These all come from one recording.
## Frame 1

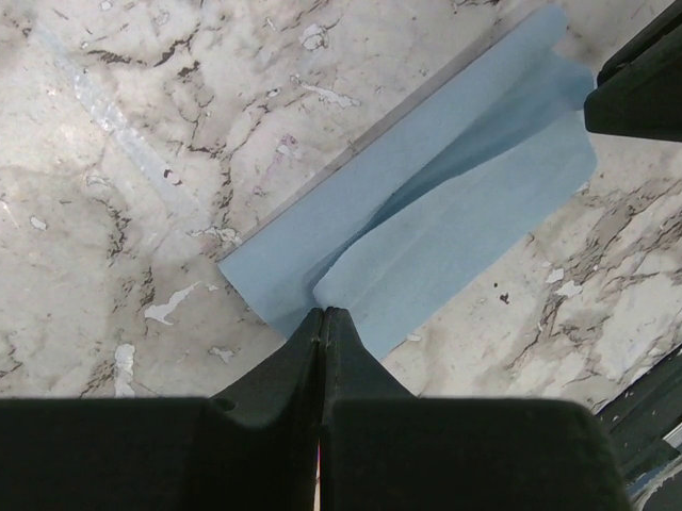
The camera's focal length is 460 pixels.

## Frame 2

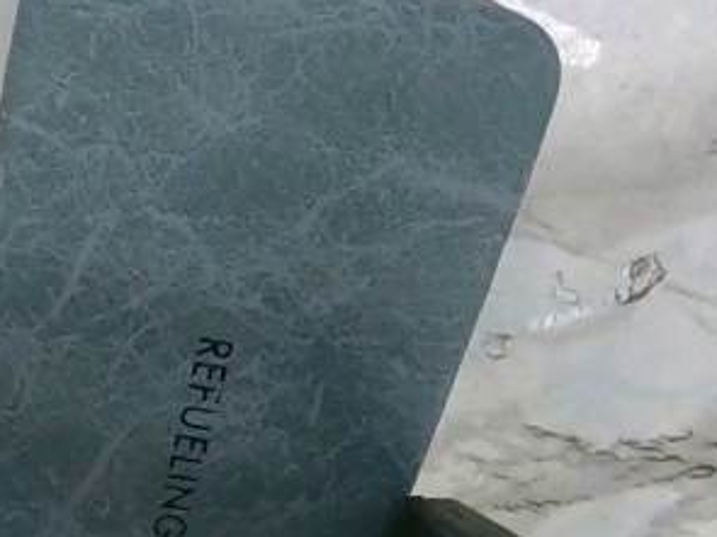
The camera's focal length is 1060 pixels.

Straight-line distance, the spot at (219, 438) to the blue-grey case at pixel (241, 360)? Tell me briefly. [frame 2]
Around 12 millimetres.
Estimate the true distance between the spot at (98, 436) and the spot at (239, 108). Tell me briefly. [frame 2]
The distance is about 47 millimetres.
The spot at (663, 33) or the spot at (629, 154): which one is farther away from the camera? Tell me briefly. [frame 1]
The spot at (629, 154) is the more distant one.
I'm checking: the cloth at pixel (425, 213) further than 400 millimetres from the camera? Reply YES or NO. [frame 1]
NO
